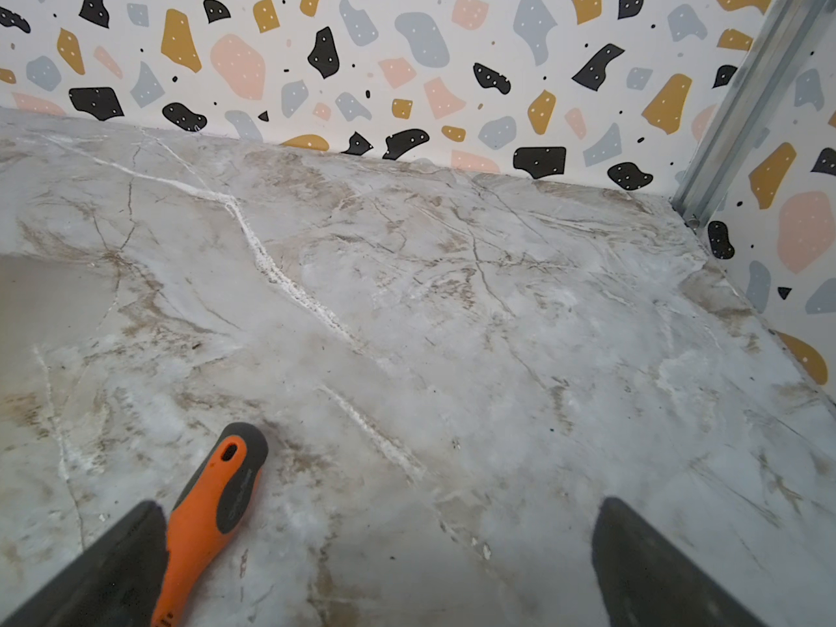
Input: How far is the handle @ (205, 520) from where the picture was taken, in centimetres? Tell me briefly.
Output: Somewhere near 16.2cm.
